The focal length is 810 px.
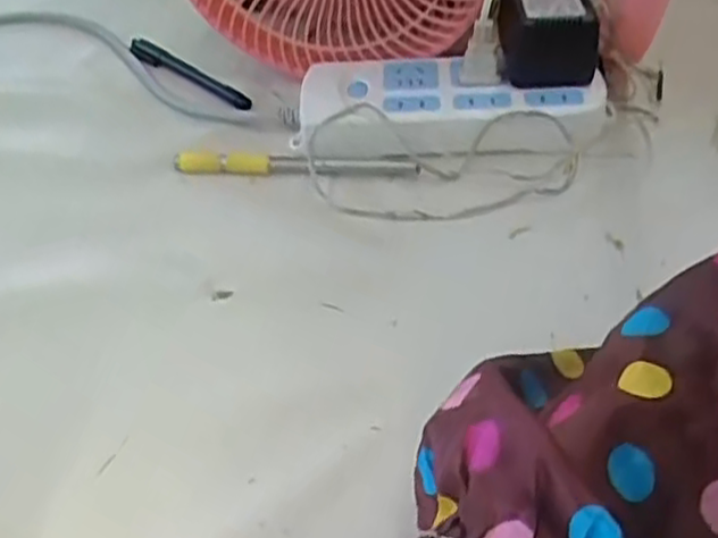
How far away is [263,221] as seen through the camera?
18.02 inches

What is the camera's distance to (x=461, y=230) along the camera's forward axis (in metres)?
0.445

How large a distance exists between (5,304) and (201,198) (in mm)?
129

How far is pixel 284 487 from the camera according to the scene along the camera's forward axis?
13.21 inches

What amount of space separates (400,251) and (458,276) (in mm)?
36

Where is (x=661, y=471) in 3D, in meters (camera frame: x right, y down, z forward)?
(0.093, 0.062, 0.246)

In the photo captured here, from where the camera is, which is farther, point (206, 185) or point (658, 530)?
point (206, 185)

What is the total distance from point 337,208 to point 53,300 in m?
0.171

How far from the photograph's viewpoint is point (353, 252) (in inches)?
17.00

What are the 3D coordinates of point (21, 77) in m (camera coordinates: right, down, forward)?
(-0.255, -0.145, 0.609)

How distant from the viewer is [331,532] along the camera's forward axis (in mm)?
318

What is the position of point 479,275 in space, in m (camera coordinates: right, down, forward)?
(0.063, 0.003, 0.416)

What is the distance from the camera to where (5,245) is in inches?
19.49

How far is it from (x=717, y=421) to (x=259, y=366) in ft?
0.692

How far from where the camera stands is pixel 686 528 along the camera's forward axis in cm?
24.7

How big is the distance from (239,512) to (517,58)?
1.059ft

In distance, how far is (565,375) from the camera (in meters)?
0.342

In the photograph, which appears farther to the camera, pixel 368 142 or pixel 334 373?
pixel 368 142

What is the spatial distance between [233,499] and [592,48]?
0.346 metres

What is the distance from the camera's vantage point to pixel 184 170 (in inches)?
19.68

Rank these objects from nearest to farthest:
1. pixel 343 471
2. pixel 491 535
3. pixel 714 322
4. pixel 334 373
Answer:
pixel 491 535, pixel 714 322, pixel 343 471, pixel 334 373

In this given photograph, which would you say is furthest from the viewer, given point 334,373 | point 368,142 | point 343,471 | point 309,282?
point 368,142

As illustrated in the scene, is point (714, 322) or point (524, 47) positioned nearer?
point (714, 322)
